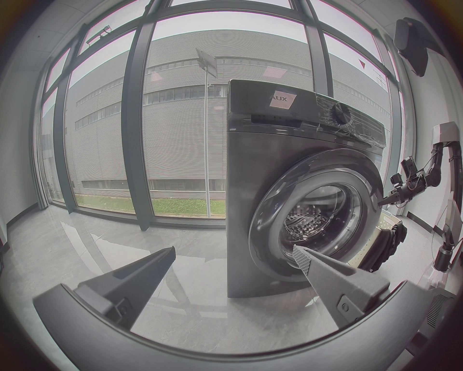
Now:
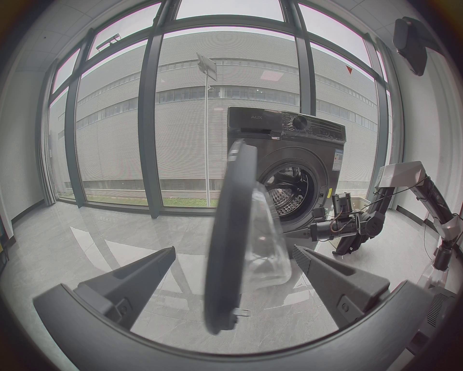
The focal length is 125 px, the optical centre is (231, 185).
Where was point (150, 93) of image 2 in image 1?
[137, 84]
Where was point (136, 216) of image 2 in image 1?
[125, 226]
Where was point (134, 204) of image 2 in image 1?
[123, 212]
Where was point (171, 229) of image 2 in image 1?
[162, 245]
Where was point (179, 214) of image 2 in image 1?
[172, 226]
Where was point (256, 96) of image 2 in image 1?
hidden
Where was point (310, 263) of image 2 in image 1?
on the gripper
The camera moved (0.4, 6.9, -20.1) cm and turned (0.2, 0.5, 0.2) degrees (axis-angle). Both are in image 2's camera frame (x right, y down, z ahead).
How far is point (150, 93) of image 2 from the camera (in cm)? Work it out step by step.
Same point in image 1: (137, 84)
Lens distortion: too large to triangulate
Depth ≈ 84.3 cm
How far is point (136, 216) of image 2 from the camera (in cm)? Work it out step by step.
Same point in image 1: (125, 226)
Lens distortion: too large to triangulate
Depth ≈ 113.1 cm
